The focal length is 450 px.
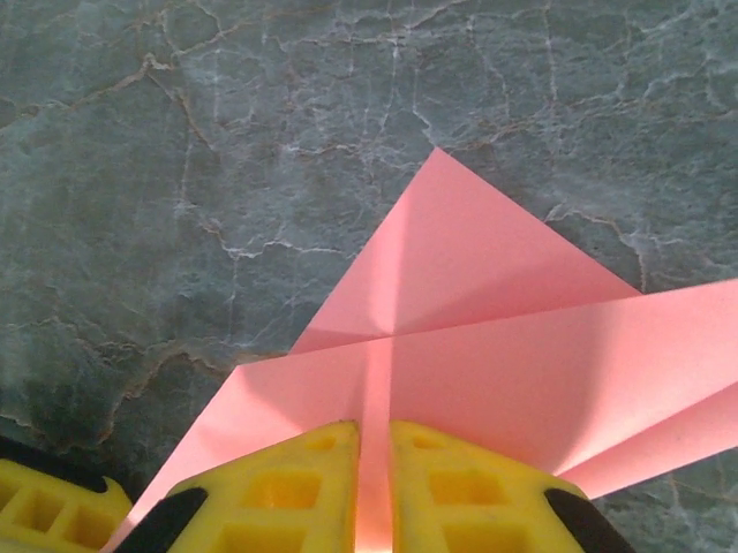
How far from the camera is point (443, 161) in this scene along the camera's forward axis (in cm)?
10.4

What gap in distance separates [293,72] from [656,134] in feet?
0.297

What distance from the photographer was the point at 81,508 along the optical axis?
111mm

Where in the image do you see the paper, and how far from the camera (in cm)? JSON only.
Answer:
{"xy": [484, 346], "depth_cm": 8.8}

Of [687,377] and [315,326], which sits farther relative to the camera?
[315,326]

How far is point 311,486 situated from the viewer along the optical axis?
7.0 centimetres

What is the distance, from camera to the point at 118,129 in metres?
0.148

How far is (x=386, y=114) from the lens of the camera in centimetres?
11.2

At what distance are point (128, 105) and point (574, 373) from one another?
0.504 feet

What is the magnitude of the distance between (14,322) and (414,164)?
15.2 centimetres

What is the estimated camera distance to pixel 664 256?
0.087 m

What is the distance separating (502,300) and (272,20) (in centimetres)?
10.3

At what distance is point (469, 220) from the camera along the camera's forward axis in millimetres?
97

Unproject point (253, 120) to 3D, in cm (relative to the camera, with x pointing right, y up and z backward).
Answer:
(-3.4, 4.3, -12.7)

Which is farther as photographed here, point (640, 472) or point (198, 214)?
point (198, 214)

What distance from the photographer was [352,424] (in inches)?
3.38

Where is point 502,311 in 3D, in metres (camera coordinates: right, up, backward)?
(0.026, -0.008, -0.092)
